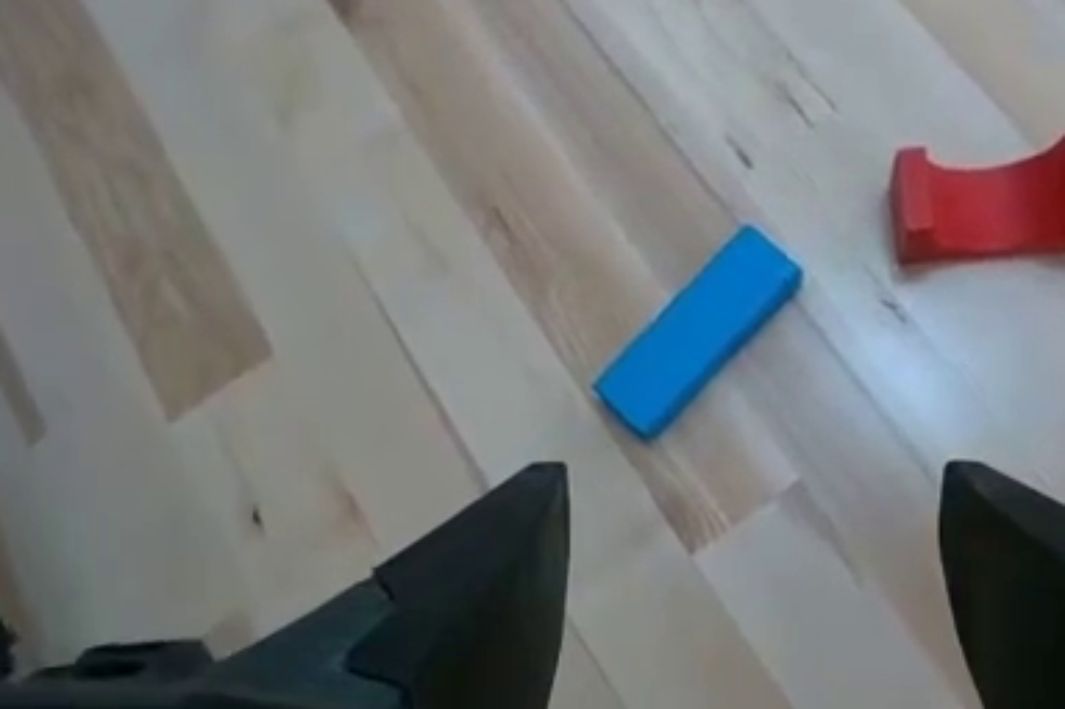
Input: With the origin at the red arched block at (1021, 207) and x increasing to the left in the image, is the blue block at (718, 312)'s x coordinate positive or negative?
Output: positive
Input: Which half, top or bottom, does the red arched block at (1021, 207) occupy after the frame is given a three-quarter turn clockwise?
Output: top
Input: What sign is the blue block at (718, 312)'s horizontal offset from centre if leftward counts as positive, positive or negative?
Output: negative
